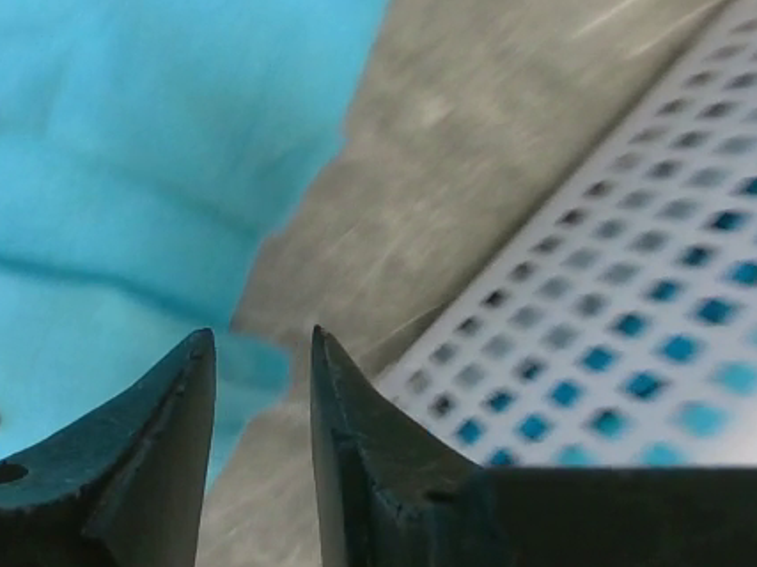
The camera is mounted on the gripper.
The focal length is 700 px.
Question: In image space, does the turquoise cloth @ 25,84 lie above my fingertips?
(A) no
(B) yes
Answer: (B) yes

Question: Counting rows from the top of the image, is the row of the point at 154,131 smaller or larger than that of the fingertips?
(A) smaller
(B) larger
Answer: (A) smaller

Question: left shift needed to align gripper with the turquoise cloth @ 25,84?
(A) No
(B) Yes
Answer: (B) Yes

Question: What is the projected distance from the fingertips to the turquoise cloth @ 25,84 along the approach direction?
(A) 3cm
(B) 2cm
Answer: (A) 3cm

